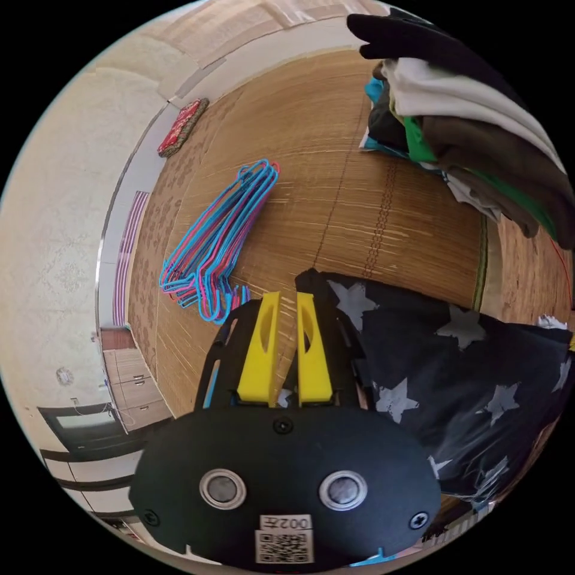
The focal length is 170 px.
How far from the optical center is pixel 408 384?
188 millimetres

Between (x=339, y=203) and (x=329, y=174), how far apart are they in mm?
80

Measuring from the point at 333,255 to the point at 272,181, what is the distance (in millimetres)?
184

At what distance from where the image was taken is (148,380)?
3.858ft

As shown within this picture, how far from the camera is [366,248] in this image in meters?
0.257

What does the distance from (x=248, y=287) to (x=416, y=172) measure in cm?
41.7

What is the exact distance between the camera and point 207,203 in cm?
51.3

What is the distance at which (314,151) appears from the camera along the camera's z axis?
0.315 meters

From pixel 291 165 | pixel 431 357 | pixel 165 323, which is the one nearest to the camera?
pixel 431 357

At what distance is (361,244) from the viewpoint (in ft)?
0.859

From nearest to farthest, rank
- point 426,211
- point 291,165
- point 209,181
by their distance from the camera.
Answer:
point 426,211, point 291,165, point 209,181

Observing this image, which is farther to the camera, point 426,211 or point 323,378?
point 426,211

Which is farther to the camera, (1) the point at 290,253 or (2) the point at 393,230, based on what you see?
(1) the point at 290,253

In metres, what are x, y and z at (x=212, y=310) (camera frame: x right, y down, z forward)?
(-0.147, 0.034, 0.300)

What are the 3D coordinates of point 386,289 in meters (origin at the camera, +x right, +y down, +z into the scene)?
(0.138, -0.004, 0.220)

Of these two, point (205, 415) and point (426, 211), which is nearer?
point (205, 415)

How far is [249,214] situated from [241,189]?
0.167ft

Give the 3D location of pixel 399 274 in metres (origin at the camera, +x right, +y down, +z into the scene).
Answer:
(0.169, -0.028, 0.229)

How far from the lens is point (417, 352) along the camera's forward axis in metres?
0.188

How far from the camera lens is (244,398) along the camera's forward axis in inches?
2.37

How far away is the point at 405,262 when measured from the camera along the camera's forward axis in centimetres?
22.5

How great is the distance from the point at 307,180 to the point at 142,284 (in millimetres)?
1258

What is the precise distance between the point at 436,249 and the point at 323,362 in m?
0.266
